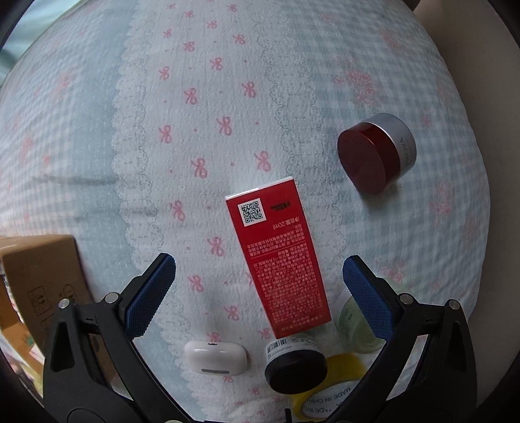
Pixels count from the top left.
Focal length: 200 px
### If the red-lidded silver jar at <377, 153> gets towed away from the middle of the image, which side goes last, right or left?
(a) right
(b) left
b

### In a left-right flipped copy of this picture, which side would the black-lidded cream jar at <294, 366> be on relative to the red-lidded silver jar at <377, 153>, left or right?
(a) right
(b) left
a

